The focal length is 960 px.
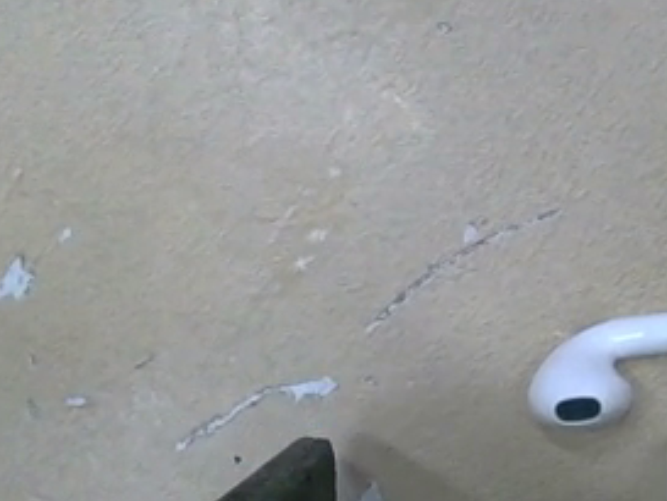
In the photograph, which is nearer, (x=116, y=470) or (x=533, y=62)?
(x=533, y=62)

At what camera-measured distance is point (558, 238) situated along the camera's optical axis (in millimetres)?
149

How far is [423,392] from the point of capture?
0.156 m

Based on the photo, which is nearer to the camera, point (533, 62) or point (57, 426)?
point (533, 62)

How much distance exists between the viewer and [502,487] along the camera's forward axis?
152mm

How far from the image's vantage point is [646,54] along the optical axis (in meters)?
0.145

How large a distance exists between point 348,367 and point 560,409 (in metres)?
0.039

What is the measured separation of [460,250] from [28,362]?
0.077 metres

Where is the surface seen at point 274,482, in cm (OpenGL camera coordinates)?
(-0.7, -2.9, -12.2)

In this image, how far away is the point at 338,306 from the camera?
0.159 meters

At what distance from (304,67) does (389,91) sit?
14mm

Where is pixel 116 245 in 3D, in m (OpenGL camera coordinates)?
(-0.035, 0.000, -0.169)

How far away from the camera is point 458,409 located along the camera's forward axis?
6.06 inches

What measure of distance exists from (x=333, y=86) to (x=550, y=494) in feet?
0.244

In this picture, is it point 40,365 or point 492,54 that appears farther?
point 40,365

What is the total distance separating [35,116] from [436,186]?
6.8cm

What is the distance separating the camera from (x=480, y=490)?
0.153m

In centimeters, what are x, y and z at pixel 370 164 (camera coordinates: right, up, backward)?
(0.6, 1.3, -15.7)

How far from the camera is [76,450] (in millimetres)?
172

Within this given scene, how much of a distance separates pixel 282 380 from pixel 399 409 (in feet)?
0.066

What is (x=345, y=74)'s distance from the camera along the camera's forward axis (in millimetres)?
158
